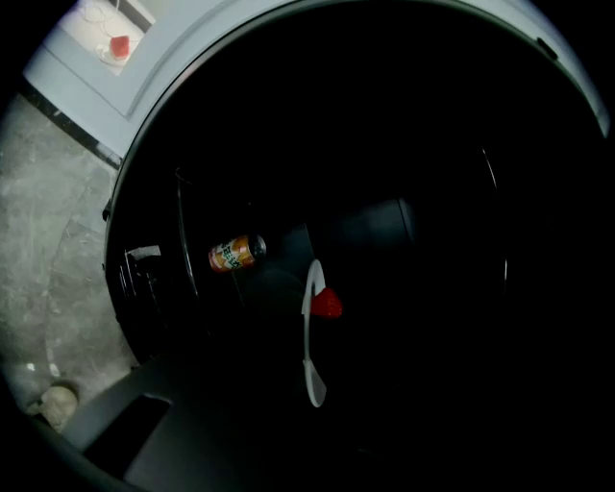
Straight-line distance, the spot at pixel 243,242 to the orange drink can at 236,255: 2.7 centimeters.
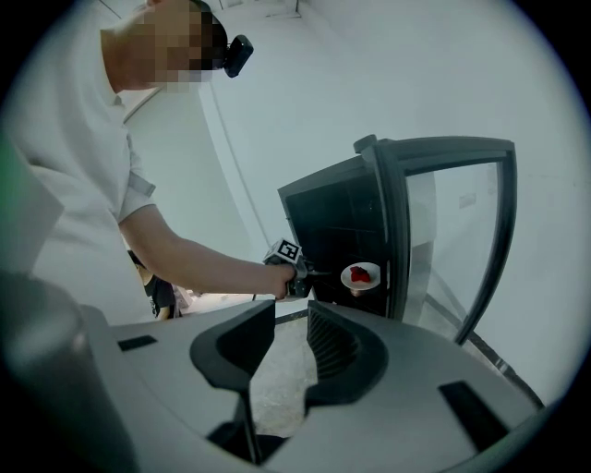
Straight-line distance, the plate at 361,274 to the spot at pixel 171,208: 145.4 centimeters.
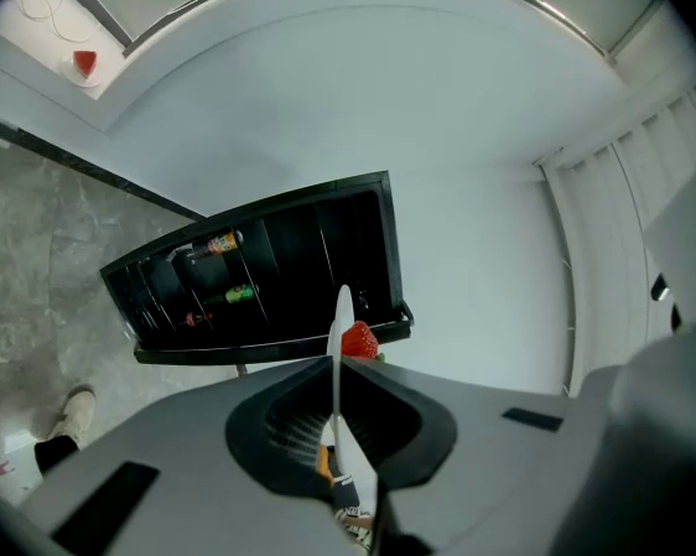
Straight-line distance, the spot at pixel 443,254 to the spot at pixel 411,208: 34.9 centimeters.
